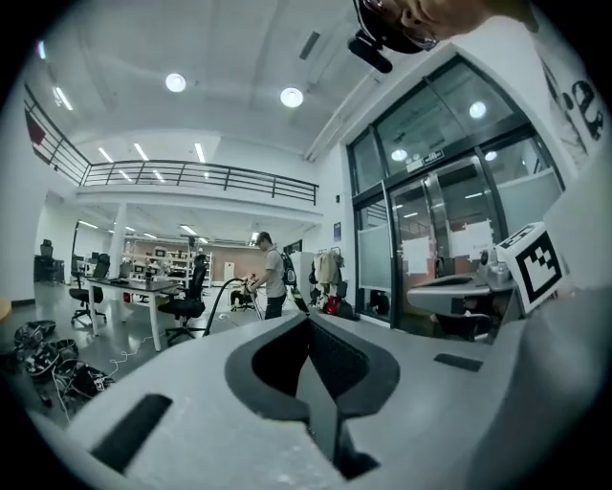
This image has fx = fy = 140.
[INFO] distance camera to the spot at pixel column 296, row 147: 14.3 ft
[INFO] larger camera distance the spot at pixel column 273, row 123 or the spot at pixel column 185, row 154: the spot at pixel column 185, row 154
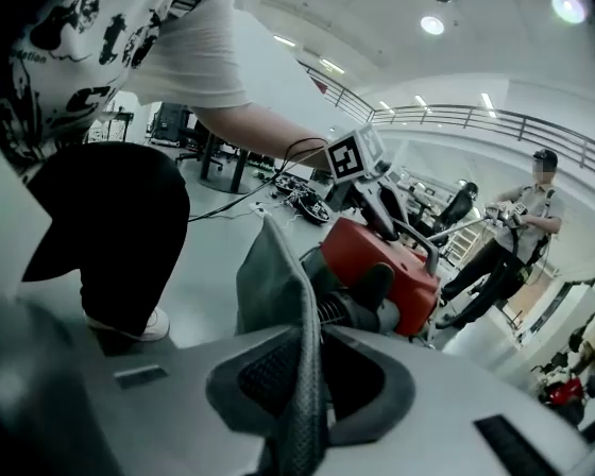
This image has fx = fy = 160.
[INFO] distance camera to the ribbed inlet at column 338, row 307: 0.5 ft
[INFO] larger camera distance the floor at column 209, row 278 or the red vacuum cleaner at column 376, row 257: the floor
